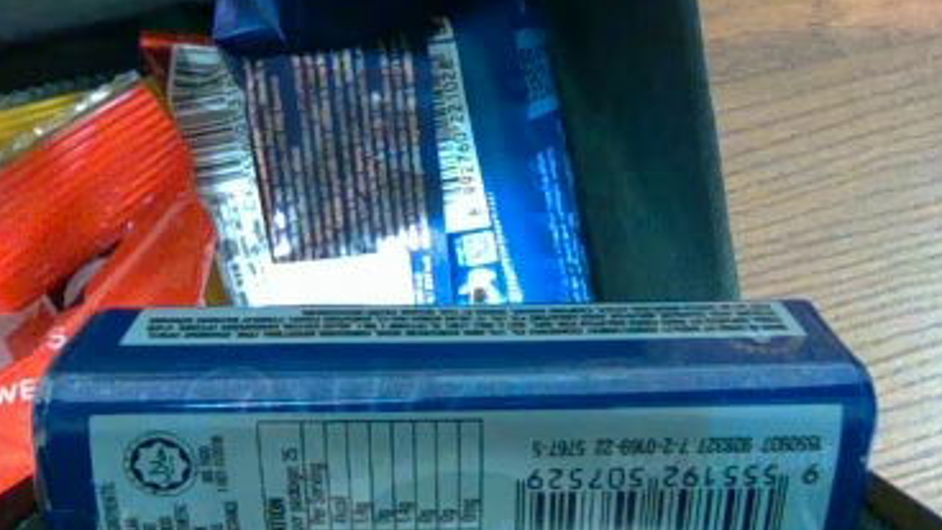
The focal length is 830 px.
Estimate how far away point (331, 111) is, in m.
0.147
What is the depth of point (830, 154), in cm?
22.2
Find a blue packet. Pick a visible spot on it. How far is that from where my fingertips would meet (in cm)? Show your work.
Where the fingertips would meet: pixel (442, 498), depth ≈ 9.5 cm
Blue packet: pixel (400, 98), depth ≈ 15.1 cm
Ahead = object depth − fingertip depth = 15.1 − 9.5 = 5.6 cm
Right of the fingertips ≈ -0.8 cm
Down from the fingertips ≈ -5.3 cm
Distance = √(ahead² + right² + down²) = √(5.6² + (-0.8)² + (-5.3)²) = 7.8 cm
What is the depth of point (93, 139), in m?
0.137
